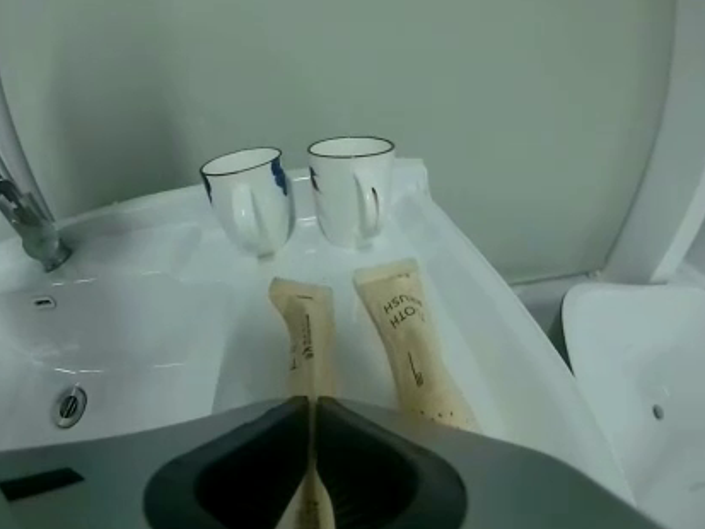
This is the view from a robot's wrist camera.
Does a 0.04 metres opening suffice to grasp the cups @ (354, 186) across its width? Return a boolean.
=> false
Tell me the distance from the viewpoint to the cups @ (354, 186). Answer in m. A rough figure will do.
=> 0.20 metres
